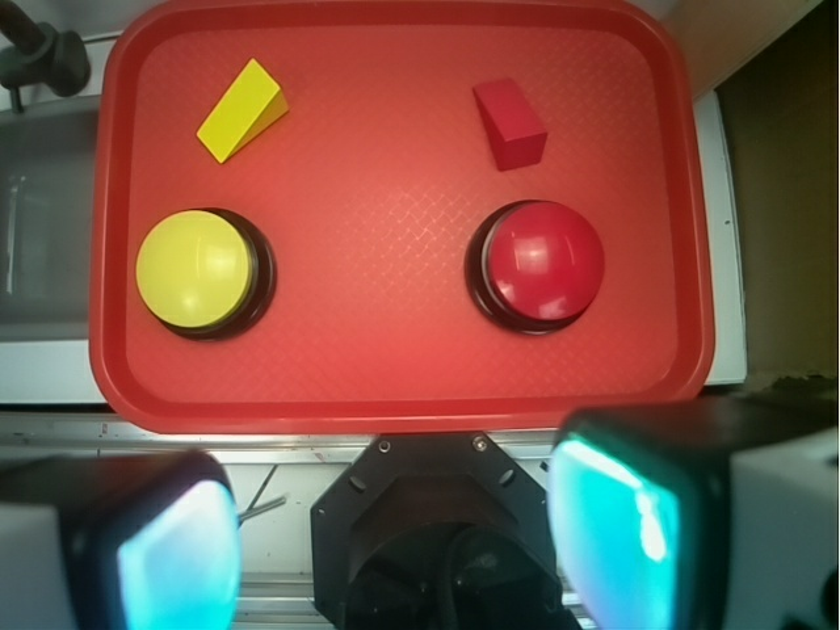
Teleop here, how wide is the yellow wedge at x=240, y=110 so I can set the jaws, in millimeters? Close to 34 mm.
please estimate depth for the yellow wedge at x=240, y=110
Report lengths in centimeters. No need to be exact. Looks like 28 cm.
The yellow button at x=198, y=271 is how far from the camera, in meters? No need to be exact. Approximately 0.26 m.
